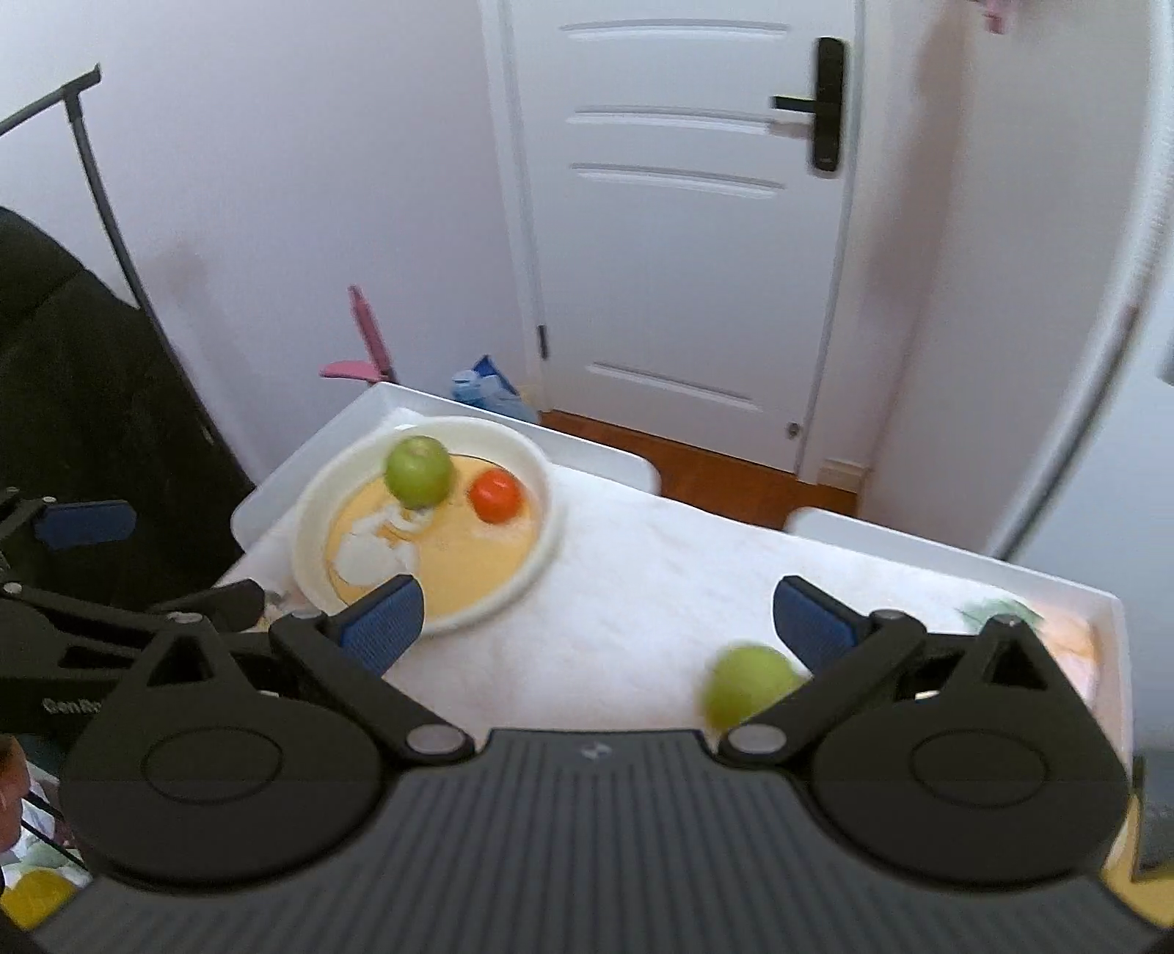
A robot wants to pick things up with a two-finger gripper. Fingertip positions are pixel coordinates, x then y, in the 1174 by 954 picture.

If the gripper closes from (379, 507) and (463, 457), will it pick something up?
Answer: Yes

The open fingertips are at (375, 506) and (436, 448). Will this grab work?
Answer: Yes

